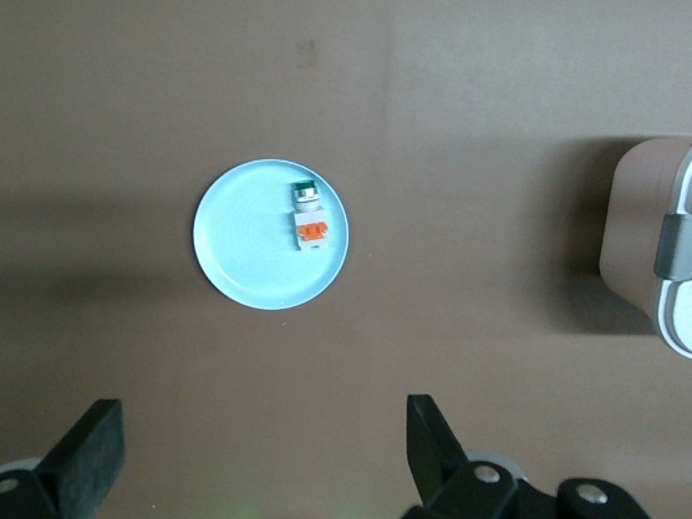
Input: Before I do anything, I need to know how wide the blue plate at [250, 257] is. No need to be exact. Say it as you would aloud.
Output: Eighteen centimetres.
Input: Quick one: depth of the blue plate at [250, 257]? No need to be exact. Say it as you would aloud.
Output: Fifty-nine centimetres.
